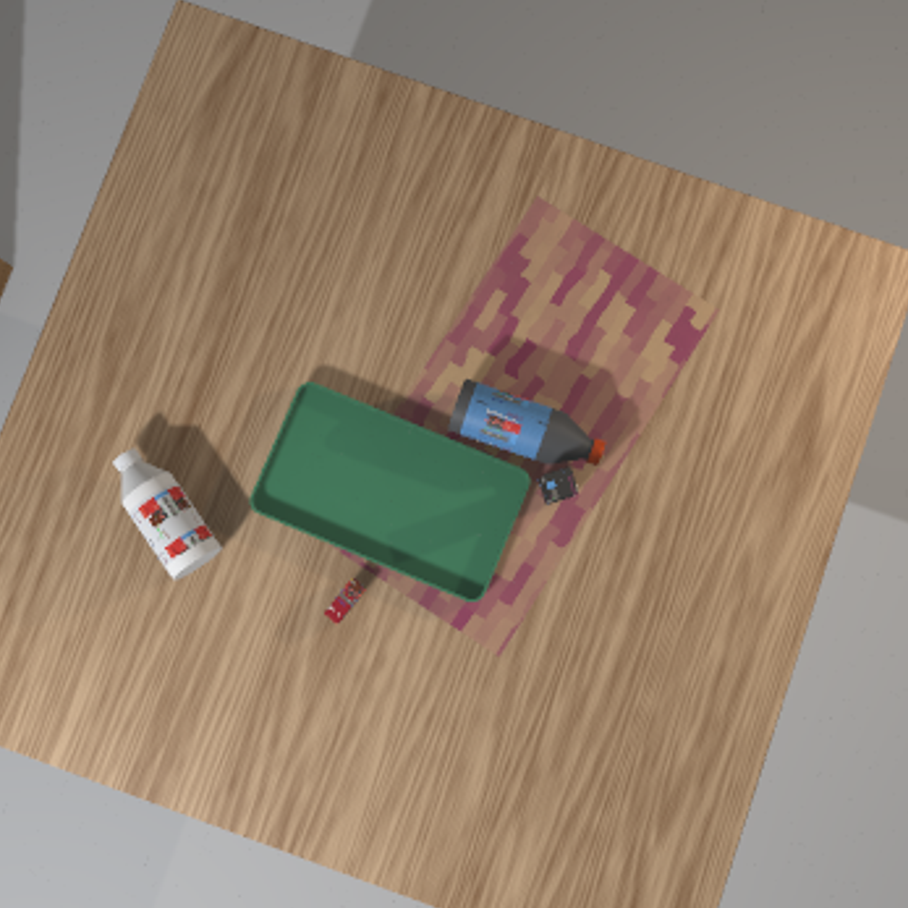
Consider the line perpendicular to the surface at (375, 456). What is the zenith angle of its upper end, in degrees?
0
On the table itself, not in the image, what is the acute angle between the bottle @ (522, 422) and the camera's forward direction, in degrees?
70
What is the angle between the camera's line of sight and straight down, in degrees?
6
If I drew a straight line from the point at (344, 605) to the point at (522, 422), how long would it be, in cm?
29.4
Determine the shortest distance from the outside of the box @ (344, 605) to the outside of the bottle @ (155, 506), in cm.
14.0
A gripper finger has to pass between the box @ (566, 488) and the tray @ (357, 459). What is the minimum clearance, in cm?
1.1
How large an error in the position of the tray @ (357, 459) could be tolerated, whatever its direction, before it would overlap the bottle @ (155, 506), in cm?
5.3
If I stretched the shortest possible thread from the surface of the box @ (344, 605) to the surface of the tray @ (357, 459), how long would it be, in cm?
2.6
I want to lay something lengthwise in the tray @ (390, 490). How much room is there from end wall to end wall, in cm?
29.0
